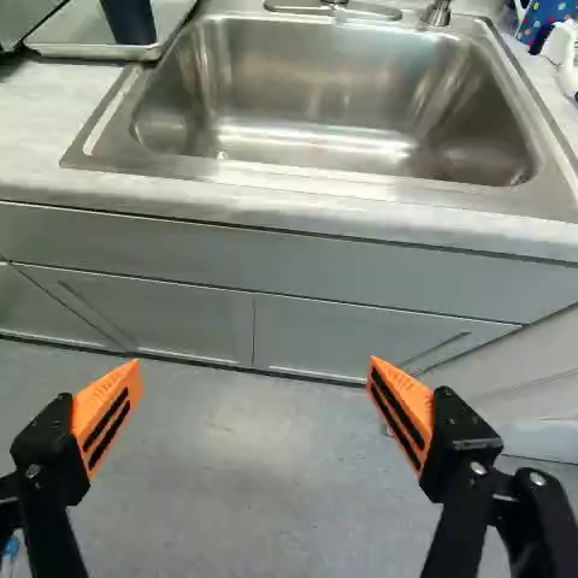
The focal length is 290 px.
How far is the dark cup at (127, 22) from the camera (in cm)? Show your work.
Actual size ≈ 6.9 cm
Edges: (107, 22), (153, 22)
Size in the image = 153 − 107 = 46 px
Depth = focal length × actual size / size in the image = 290 × 6.9 / 46 = 43.5 cm
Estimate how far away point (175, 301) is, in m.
0.56
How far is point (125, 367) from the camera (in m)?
0.17
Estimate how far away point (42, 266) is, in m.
0.50
